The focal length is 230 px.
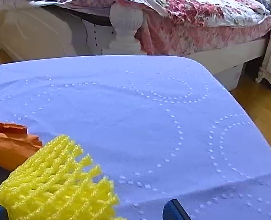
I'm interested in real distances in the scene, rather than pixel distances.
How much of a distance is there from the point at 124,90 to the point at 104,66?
2.83 inches

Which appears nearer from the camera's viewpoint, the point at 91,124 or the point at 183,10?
the point at 91,124

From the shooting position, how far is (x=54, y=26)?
2.936 ft

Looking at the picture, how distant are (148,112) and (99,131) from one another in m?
0.059

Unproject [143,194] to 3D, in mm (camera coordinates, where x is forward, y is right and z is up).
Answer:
(160, 8, -61)

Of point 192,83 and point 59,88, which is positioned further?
point 192,83

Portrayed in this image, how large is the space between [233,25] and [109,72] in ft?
3.253

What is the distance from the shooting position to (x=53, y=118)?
8.64 inches

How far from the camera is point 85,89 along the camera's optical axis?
0.269 metres

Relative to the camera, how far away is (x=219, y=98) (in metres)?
0.283

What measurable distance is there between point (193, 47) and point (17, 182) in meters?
0.938

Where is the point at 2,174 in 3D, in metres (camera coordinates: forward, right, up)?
(0.155, -0.105, -0.051)

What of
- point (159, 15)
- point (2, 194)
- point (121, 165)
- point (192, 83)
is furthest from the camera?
point (159, 15)

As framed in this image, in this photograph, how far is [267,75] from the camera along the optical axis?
175.9 cm

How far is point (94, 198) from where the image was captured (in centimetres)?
11.0

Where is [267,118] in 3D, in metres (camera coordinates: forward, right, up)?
(1.418, 0.939, -0.019)

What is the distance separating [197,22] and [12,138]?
0.834 meters

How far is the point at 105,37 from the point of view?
0.760 meters

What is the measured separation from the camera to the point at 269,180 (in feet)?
0.597

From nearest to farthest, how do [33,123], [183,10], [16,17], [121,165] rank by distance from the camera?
[121,165] < [33,123] < [183,10] < [16,17]

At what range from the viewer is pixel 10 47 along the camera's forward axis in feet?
5.494

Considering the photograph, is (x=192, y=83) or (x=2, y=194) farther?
(x=192, y=83)

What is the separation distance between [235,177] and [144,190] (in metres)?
0.084
